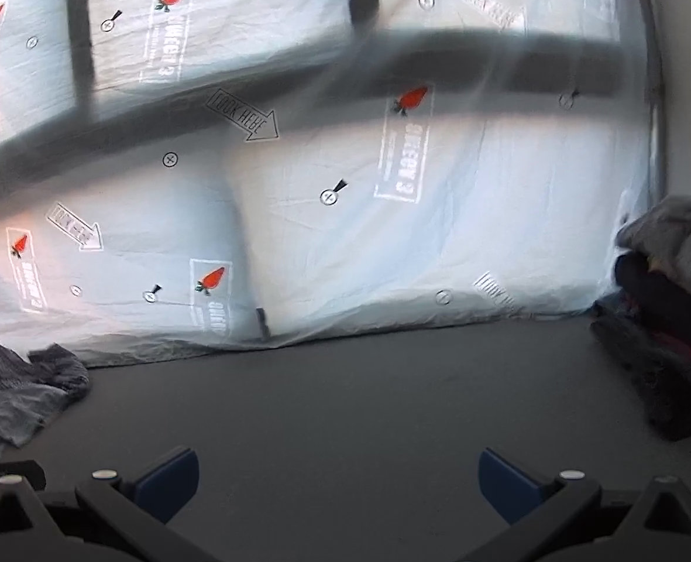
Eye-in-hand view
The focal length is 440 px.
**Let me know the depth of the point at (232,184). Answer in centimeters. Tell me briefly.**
The point at (232,184) is at a depth of 77.8 cm.

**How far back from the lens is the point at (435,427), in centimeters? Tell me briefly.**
The z-distance from the camera to the point at (435,427) is 59.2 cm.

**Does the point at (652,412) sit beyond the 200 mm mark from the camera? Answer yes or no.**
yes

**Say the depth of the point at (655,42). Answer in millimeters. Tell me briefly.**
Relative to the camera, the point at (655,42) sits at a depth of 658 mm.

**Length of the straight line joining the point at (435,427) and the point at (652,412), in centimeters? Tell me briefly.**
The distance of the point at (435,427) from the point at (652,412) is about 32.8 cm.

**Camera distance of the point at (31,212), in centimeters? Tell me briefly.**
From where the picture was taken, the point at (31,212) is about 77.3 cm away.

